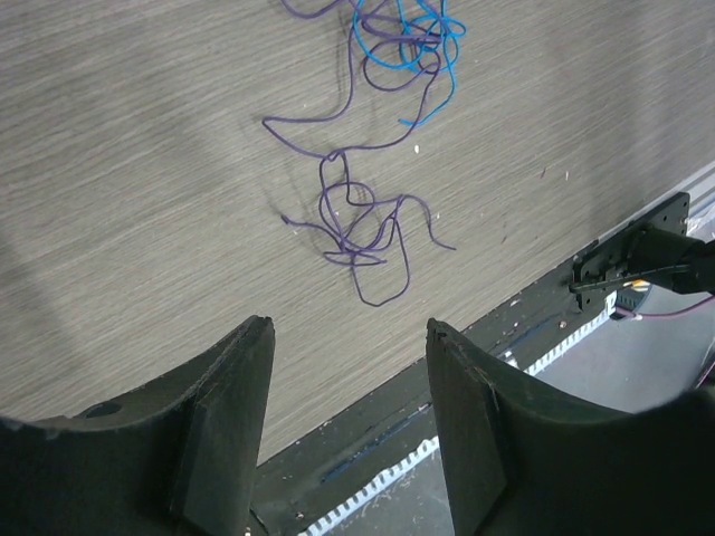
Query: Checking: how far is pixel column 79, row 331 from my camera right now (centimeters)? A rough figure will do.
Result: 27
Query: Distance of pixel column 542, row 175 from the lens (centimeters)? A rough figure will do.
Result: 41
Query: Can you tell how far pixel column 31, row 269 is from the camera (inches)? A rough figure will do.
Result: 10
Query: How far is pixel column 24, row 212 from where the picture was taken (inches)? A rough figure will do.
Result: 9
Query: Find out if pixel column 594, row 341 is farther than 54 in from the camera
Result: No
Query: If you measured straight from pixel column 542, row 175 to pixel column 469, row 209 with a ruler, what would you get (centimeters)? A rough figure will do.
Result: 9
